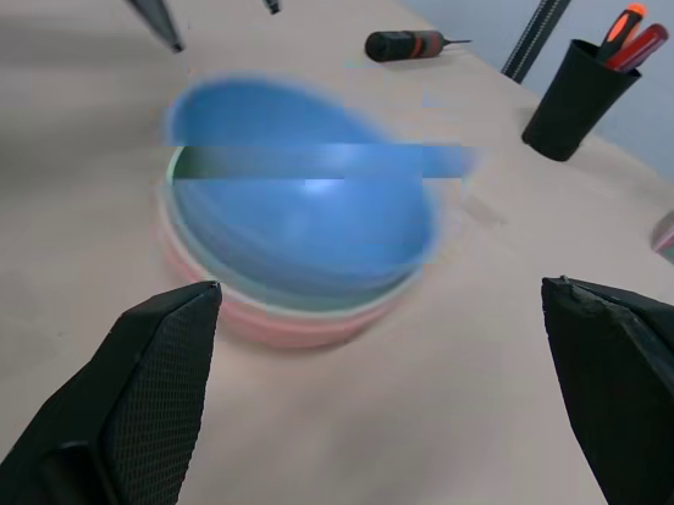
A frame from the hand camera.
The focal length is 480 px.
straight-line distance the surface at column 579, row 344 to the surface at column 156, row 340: 2.8 in
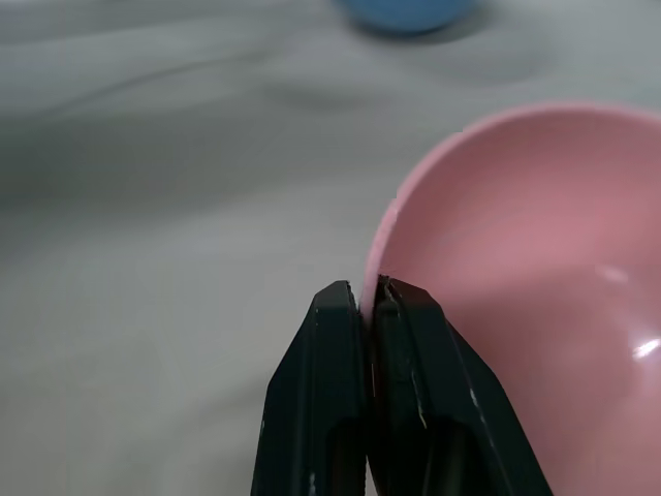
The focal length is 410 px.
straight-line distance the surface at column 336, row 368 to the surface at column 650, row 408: 4.8 in
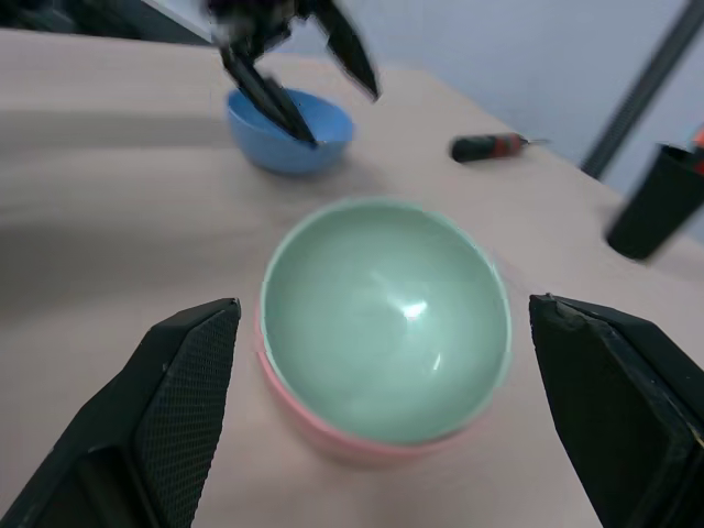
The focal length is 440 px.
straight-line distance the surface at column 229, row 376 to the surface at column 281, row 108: 9.2 in
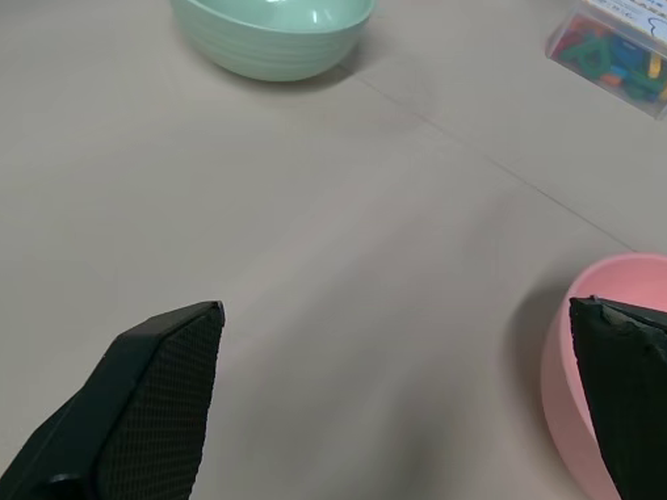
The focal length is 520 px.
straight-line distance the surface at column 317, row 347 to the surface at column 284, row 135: 5.7 in
